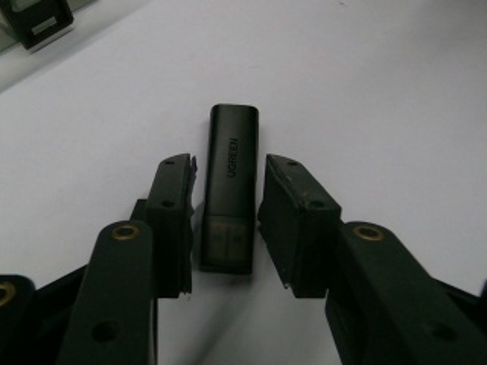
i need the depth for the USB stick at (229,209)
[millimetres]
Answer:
Around 102 mm.
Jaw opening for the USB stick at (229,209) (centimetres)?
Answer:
Something like 1.6 cm.
